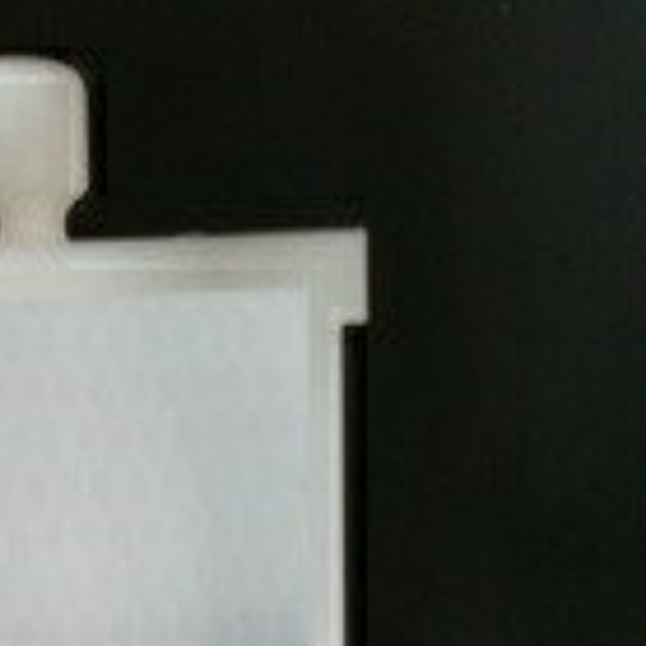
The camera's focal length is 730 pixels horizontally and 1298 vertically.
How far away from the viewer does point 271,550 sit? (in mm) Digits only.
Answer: 150
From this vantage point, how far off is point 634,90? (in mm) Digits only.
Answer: 154
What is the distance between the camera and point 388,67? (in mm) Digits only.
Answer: 152
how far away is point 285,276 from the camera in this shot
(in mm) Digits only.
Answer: 109
